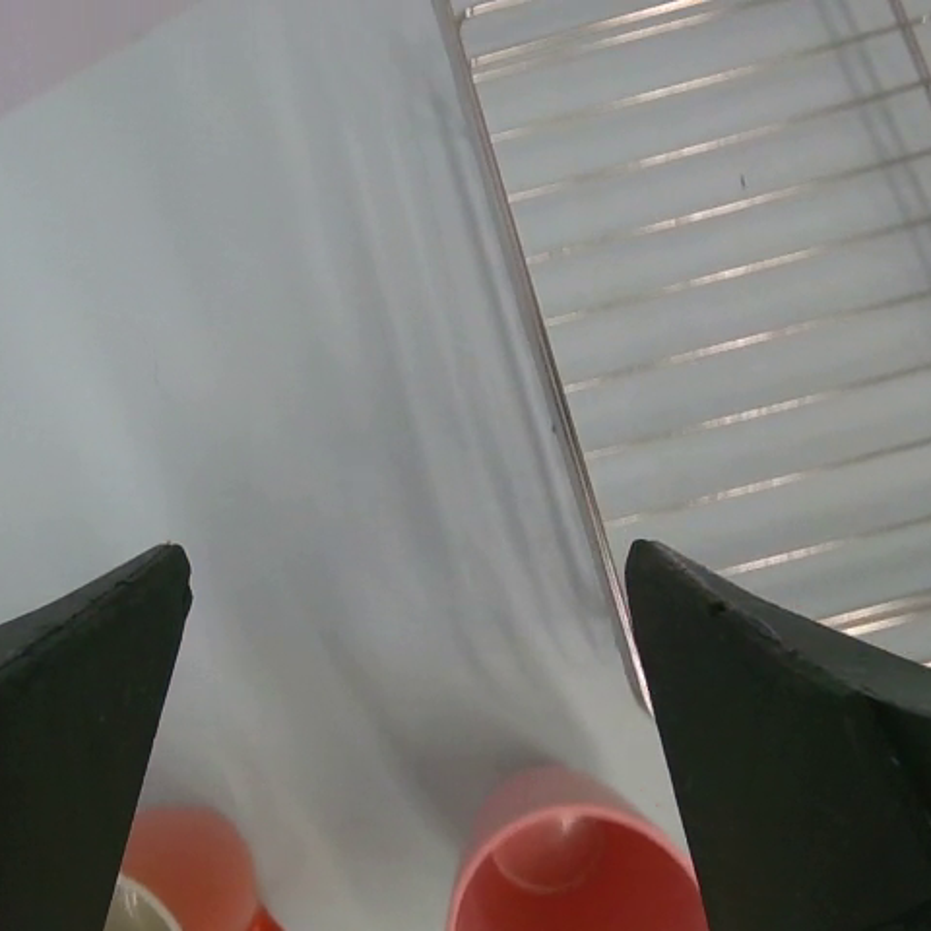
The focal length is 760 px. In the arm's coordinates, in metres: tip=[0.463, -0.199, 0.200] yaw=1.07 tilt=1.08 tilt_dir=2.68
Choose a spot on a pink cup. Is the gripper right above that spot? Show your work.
Pink cup: at (565, 854)
Going straight down, the gripper lands at: (441, 593)
Gap right in the image ≈ 0.049 m
Gap up in the image ≈ -0.106 m
Image right, in the arm's axes = (cos(yaw), sin(yaw)) = (cos(1.07), sin(1.07)) = (0.480, 0.877)
Image up, in the arm's axes = (-sin(yaw), cos(yaw)) = (-0.877, 0.480)
Move = gap right * image right + gap up * image up = 0.049 * (0.480, 0.877) + (-0.106) * (-0.877, 0.480) = (0.116, -0.008) m
Goal = tip + move = (0.463, -0.199) + (0.116, -0.008) = (0.579, -0.207) m
Length of the move = sqrt(0.116^2 + (-0.008)^2) = 0.116 m
Lined up (within 0.02 m)? 0.116 >= 0.02, so no
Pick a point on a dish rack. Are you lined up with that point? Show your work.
Dish rack: at (763, 198)
Going straight down, the gripper lands at: (441, 593)
Gap right in the image ≈ 0.149 m
Gap up in the image ≈ 0.175 m
Image right, in the arm's axes = (cos(yaw), sin(yaw)) = (cos(1.07), sin(1.07)) = (0.480, 0.877)
Image up, in the arm's axes = (-sin(yaw), cos(yaw)) = (-0.877, 0.480)
Move = gap right * image right + gap up * image up = 0.149 * (0.480, 0.877) + 0.175 * (-0.877, 0.480) = (-0.082, 0.215) m
Goal = tip + move = (0.463, -0.199) + (-0.082, 0.215) = (0.381, 0.016) m
Length of the move = sqrt((-0.082)^2 + 0.215^2) = 0.230 m
Lined up (within 0.02 m)? 0.230 >= 0.02, so no
